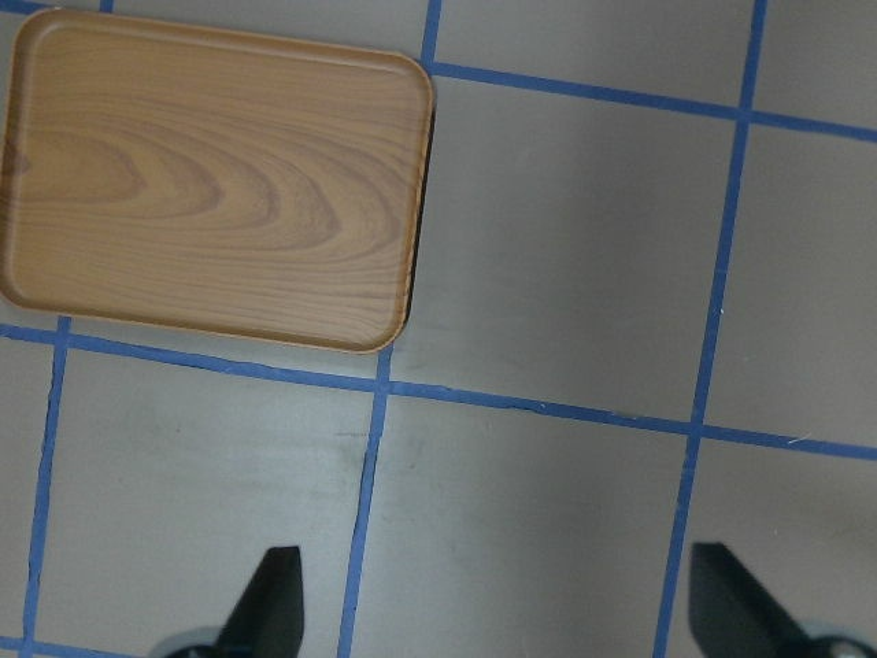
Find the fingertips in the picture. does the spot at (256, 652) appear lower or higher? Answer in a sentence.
In the picture, the spot at (256, 652) appears lower than the fingertips.
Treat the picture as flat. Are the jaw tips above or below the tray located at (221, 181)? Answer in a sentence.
In the picture, the jaw tips are below the tray located at (221, 181).
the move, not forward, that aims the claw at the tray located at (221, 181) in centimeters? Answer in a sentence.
The lateral and vertical move bringing the gripper in line with the tray is 17.8 centimeters left and 13.5 centimeters up.
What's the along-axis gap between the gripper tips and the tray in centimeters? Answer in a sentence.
In the gripper's forward direction, the gap from the tips to the tray measures 32.9 centimeters.
